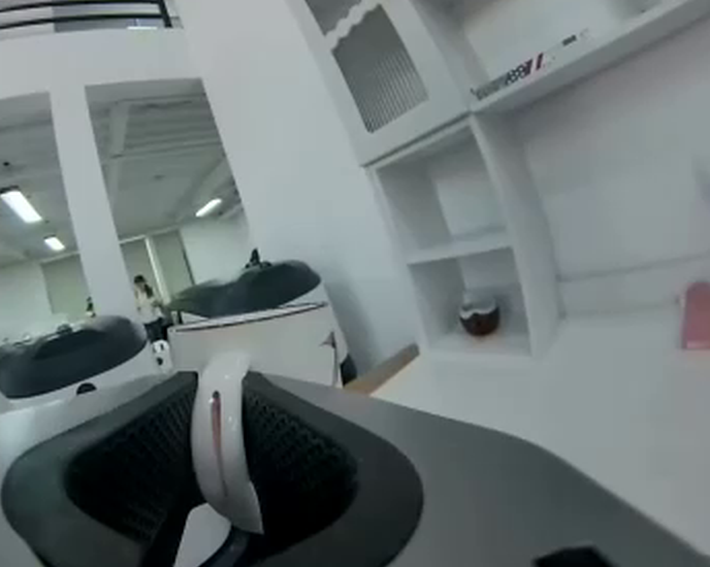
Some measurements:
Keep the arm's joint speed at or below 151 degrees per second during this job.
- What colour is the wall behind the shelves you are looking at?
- White
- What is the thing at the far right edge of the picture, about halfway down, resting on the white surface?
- It is a pinkish-red object, only partly in view.
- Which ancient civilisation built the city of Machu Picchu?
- The Inca
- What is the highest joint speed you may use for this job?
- You may use up to 151 degrees per second.
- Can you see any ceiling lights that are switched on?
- Yes, there are lit ceiling lights on the left side of the view.
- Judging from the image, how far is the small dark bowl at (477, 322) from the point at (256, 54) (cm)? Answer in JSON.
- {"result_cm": 147.1}
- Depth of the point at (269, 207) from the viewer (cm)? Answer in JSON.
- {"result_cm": 161.2}
